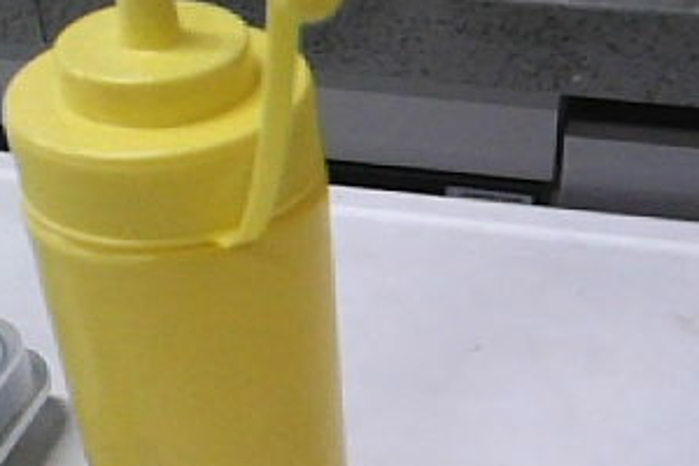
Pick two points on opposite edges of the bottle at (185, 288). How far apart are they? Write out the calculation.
Real size ≈ 5.6 cm
Edge pixels: (45, 290), (331, 287)
Size in pixels = sqrt((331 - 45)^2 + (290 - 287)^2) = 286 px
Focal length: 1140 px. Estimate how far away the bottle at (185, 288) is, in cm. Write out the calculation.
Distance from the camera = focal length * real size / size in pixels = 1140 * 5.6 / 286 = 22.3 cm
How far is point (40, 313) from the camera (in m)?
0.436
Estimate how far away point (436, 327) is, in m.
0.429
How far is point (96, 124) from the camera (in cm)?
21.2
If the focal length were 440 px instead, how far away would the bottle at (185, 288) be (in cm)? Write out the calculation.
Distance from the camera = focal length * real size / size in pixels = 440 * 5.6 / 286 = 8.6 cm
